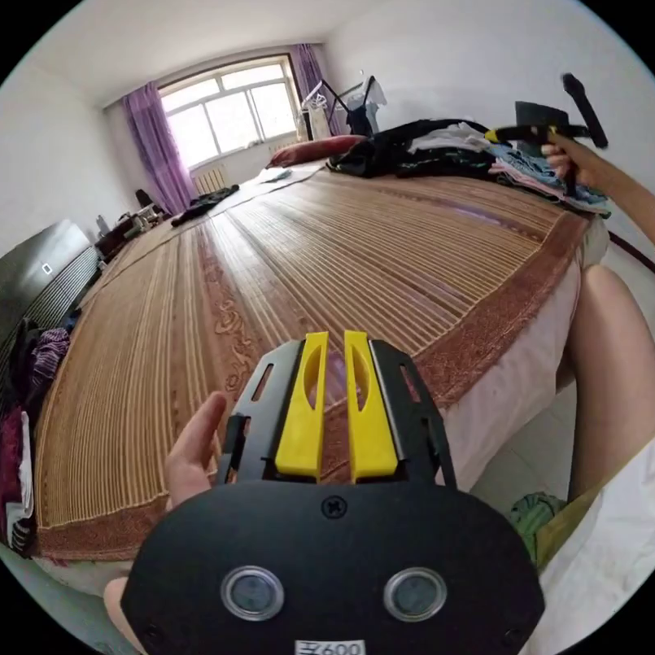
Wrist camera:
Q: Which one is more distant from the lens: point 325,246 or point 365,164?
A: Point 365,164.
Q: Which one is more distant from the lens: point 338,191 or point 227,350?
A: Point 338,191.
Q: Which one is more distant from the lens: point 406,448 or point 312,214?
A: Point 312,214.
Q: Point 376,205 — depth?
A: Roughly 55.1 cm.
Q: Any idea how far point 365,164 is from point 325,246?
A: Roughly 56.5 cm.
